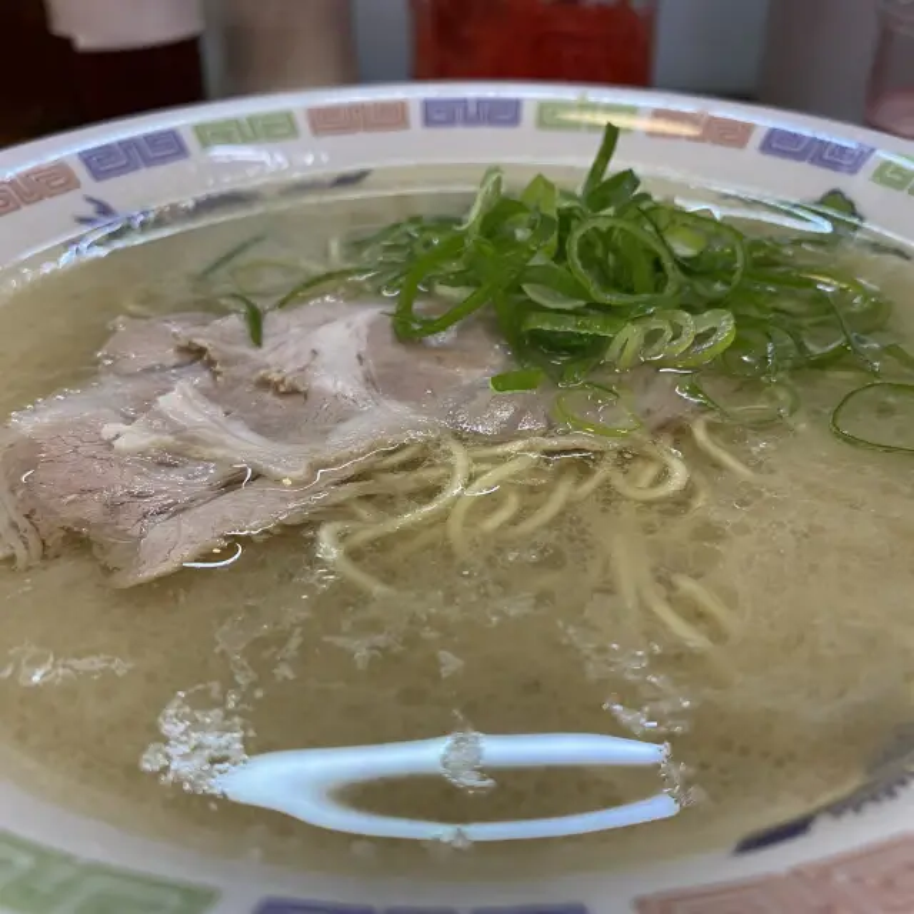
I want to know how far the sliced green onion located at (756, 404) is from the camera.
308 millimeters
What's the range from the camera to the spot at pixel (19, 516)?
273 millimeters
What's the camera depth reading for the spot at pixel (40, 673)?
251 millimeters
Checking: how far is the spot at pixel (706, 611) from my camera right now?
263 millimeters
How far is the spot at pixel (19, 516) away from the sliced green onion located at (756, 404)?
146 millimeters
